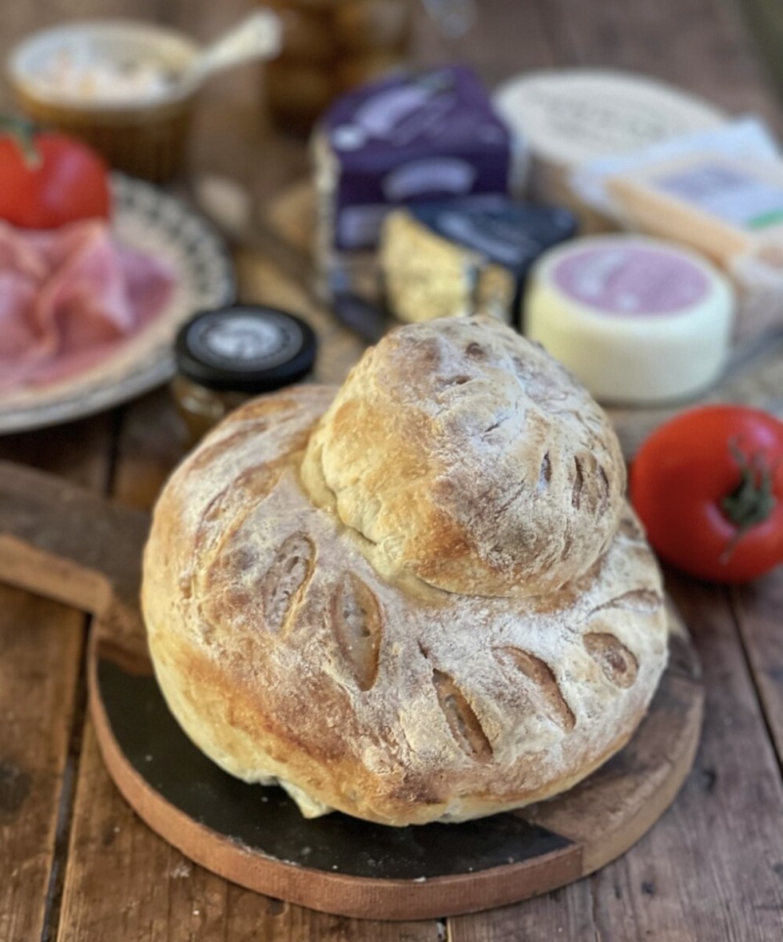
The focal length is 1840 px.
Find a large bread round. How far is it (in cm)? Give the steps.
Pixel: (380, 642)
Endpoints: (147, 560), (629, 733)
Size in the image = sqrt((629 - 147)**2 + (733 - 560)**2) = 512 px
Actual size ~ 20.9 cm
Distance from the camera = focal length * actual size / size in the image = 1840 * 20.9 / 512 = 75.1 cm
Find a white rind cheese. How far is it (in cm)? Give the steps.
Pixel: (592, 123)
Endpoints: (514, 135), (714, 106)
Size in the image = sqrt((714 - 514)**2 + (135 - 106)**2) = 202 px
Actual size ~ 13.7 cm
Distance from the camera = focal length * actual size / size in the image = 1840 * 13.7 / 202 = 124.8 cm
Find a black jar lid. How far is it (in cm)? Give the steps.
Pixel: (244, 349)
Endpoints: (174, 349), (315, 348)
Size in the image = sqrt((315 - 174)**2 + (349 - 348)**2) = 141 px
Actual size ~ 7.1 cm
Distance from the camera = focal length * actual size / size in the image = 1840 * 7.1 / 141 = 92.7 cm
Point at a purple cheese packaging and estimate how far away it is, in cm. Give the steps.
Pixel: (405, 153)
Endpoints: (318, 205), (491, 102)
Size in the image = sqrt((491 - 318)**2 + (205 - 102)**2) = 201 px
Actual size ~ 12.4 cm
Distance from the camera = focal length * actual size / size in the image = 1840 * 12.4 / 201 = 113.5 cm
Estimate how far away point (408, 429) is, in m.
0.74
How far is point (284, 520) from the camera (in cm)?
75.7
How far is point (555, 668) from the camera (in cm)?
75.5
